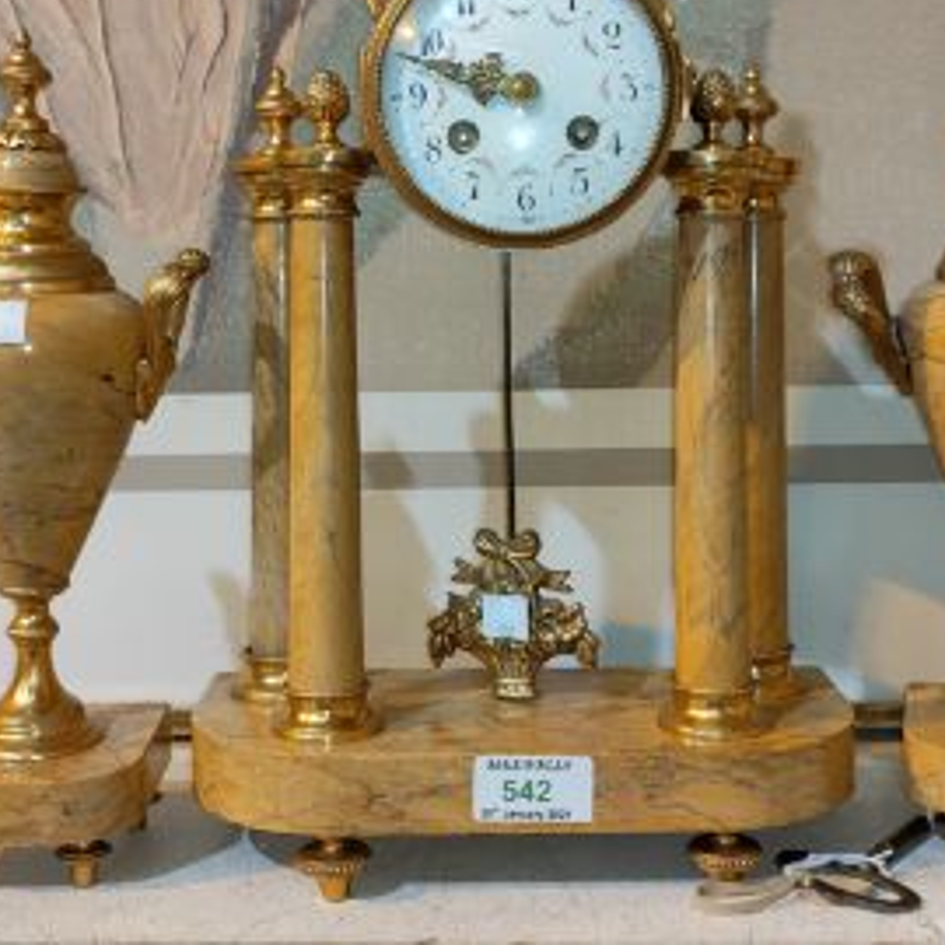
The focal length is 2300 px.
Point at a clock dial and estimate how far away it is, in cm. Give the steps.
Location: (519, 89)
Opposite edges: (365, 71), (670, 106)
Span in the image = √((670 − 365)² + (106 − 71)²) = 307 px
Physical span ≈ 10.3 cm
Distance from the camera = focal length × physical span ÷ span in the image = 2300 × 10.3 ÷ 307 = 77.2 cm
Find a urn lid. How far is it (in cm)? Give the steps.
Location: (26, 201)
Opposite edges: (22, 33), (26, 292)
Span in the image = √((26 − 22)² + (292 − 33)²) = 259 px
Physical span ≈ 8.9 cm
Distance from the camera = focal length × physical span ÷ span in the image = 2300 × 8.9 ÷ 259 = 79.0 cm
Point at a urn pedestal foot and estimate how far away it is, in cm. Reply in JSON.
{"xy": [29, 792], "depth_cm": 77.3}
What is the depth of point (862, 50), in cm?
92.7
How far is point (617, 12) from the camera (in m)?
0.773
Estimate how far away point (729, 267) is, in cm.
77.9
